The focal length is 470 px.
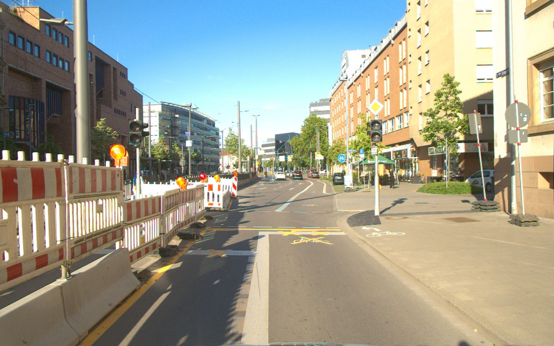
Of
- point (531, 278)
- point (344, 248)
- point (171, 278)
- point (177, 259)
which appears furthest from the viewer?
point (344, 248)

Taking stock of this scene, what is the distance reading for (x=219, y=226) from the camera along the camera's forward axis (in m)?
13.0

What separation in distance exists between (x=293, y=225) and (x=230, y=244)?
156 inches

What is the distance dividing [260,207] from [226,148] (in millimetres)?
33596

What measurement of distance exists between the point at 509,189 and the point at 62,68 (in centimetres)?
6425

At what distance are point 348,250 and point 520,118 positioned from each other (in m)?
5.55

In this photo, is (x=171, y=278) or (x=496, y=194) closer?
(x=171, y=278)

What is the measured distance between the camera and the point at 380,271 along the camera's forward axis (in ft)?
24.0

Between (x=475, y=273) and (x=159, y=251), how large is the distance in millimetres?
5263

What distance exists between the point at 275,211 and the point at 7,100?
44.6m

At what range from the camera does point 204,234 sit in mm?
11272

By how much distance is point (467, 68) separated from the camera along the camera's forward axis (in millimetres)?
38778

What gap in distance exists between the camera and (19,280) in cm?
347

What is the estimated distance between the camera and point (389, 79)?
63.6 meters

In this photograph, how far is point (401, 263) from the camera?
24.9ft

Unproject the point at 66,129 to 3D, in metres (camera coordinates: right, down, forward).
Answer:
(-30.79, -5.63, 66.64)

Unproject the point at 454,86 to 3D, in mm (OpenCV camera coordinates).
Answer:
(11697, -5433, 31608)

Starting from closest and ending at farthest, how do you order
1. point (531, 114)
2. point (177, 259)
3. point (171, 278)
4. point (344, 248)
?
point (171, 278), point (177, 259), point (344, 248), point (531, 114)

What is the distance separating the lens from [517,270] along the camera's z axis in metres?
6.54

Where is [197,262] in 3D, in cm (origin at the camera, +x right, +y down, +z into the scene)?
(-141, 149, 784)

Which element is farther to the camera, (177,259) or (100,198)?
(177,259)

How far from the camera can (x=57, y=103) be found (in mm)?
65147
